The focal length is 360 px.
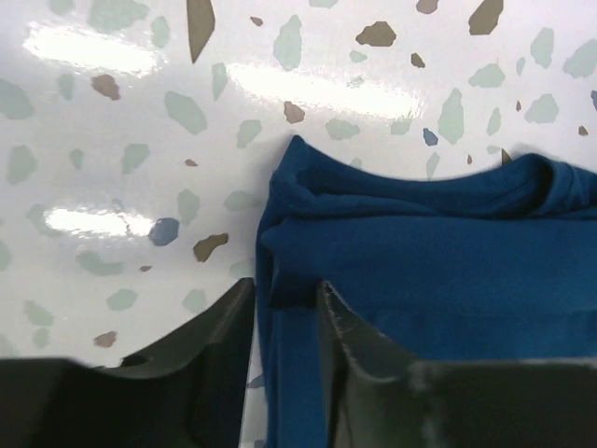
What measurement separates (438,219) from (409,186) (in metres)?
0.023

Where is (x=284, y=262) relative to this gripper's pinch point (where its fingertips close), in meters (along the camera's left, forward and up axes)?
(0.001, 0.012, 0.009)

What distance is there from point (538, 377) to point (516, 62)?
0.202 metres

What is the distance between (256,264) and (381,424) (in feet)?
0.481

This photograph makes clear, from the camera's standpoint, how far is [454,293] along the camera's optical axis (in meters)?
0.179

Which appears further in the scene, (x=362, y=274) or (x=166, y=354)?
(x=362, y=274)

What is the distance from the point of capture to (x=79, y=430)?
0.035 meters

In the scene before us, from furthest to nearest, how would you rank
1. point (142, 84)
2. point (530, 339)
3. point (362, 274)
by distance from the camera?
point (530, 339)
point (362, 274)
point (142, 84)

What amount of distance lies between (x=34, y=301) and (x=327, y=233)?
13.8 cm

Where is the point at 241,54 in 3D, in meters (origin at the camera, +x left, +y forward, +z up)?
(0.027, 0.154, 0.074)

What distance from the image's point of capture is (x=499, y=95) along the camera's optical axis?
18.9cm

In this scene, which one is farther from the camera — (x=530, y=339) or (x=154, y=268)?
(x=530, y=339)

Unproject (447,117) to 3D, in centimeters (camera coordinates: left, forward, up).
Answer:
(-7.3, 18.6, 5.7)

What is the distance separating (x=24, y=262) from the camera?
159 mm

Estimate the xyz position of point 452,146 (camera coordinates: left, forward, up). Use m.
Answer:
(-0.079, 0.192, 0.043)

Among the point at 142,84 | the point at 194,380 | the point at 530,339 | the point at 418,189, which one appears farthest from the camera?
the point at 530,339

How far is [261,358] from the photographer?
0.671 ft

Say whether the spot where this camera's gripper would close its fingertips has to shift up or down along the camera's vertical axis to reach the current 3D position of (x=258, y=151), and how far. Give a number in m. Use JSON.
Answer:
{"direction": "up", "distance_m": 0.059}

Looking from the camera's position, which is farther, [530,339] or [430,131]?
[530,339]

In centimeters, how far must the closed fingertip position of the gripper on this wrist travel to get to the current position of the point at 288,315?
4.3

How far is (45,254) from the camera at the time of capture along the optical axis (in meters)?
0.160

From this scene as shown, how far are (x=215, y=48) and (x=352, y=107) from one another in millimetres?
67

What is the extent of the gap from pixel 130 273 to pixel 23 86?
3.43 inches

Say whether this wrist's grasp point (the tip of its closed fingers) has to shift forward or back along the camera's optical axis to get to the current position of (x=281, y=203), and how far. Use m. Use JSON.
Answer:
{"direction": "forward", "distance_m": 0.019}

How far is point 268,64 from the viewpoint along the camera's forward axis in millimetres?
158

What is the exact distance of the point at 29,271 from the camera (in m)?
0.161

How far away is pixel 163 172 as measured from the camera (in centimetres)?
16.2
